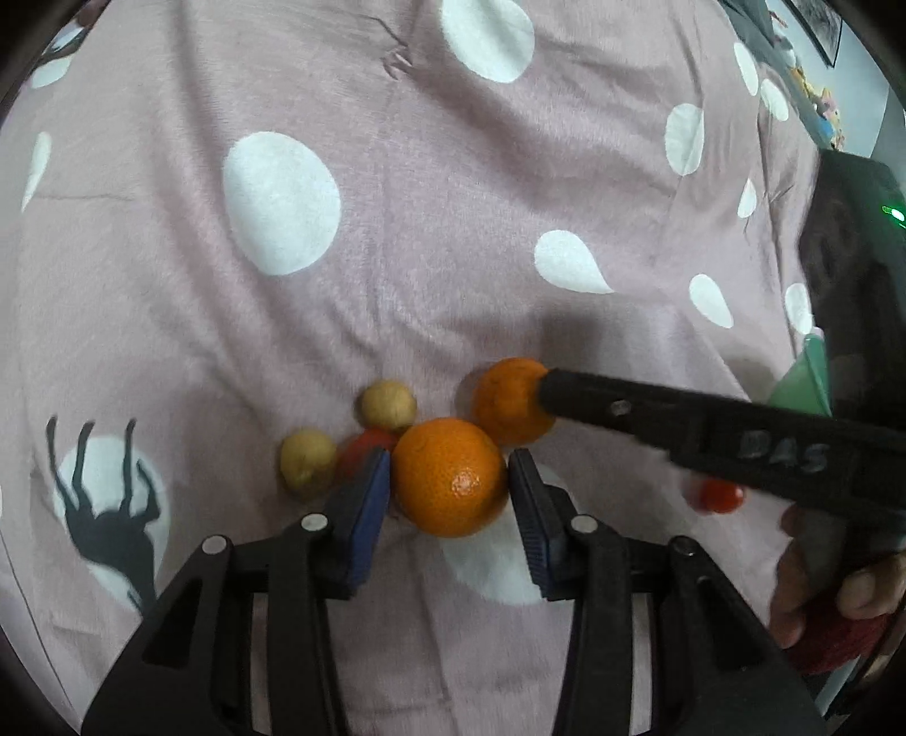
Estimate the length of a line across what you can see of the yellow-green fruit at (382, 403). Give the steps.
Physical size ≈ 2.6 cm
Opposite edges: (361, 400), (417, 410)
Apparent size = √((417 - 361)² + (410 - 400)²) = 57 px
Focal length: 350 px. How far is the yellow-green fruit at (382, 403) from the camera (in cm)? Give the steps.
Depth = focal length × physical size / apparent size = 350 × 2.6 / 57 = 16.0 cm
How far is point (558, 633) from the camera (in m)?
0.112
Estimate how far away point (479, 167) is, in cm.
19.1
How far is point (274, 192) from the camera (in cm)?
12.7
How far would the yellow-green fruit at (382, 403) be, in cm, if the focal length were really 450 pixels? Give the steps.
Depth = focal length × physical size / apparent size = 450 × 2.6 / 57 = 20.5 cm
